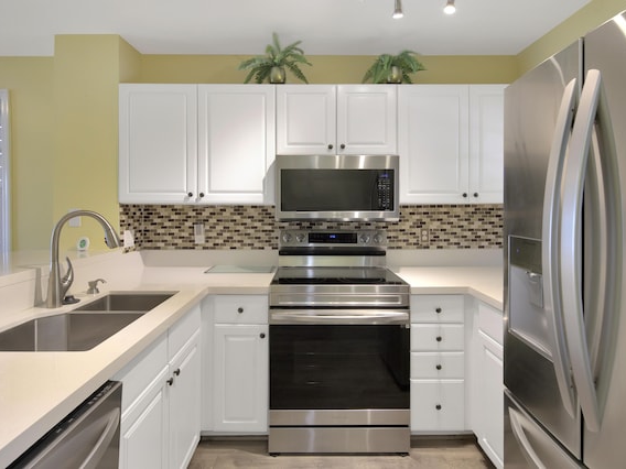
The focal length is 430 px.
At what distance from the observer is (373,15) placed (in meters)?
2.39

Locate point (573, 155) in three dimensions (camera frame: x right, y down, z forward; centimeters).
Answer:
(49, -15, 81)

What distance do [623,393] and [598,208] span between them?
0.34 m

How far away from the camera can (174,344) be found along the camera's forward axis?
5.54 feet

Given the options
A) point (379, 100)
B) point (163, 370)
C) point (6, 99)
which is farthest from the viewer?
point (6, 99)

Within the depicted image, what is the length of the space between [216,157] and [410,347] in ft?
5.12

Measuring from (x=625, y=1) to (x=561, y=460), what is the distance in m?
2.12

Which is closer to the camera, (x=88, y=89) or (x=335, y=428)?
(x=335, y=428)

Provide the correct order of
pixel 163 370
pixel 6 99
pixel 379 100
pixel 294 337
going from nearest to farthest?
pixel 163 370 → pixel 294 337 → pixel 379 100 → pixel 6 99

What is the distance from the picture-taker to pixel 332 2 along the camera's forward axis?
225 cm

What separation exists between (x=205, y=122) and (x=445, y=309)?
1.75 m

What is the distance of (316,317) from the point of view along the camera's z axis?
7.14 ft

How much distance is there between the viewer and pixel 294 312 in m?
2.19

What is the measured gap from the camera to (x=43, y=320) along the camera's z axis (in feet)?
5.04

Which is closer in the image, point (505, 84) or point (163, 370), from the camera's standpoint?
point (163, 370)

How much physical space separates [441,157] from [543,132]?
161 centimetres

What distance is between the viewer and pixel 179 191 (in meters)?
2.59

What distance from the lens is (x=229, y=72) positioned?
115 inches

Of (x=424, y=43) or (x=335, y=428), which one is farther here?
(x=424, y=43)

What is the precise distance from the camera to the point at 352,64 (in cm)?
293

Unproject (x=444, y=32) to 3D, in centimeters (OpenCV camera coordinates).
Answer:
(80, -123, 259)

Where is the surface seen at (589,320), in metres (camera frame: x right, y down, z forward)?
(0.54, 0.17, 0.83)

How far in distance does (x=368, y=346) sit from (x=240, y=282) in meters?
0.75
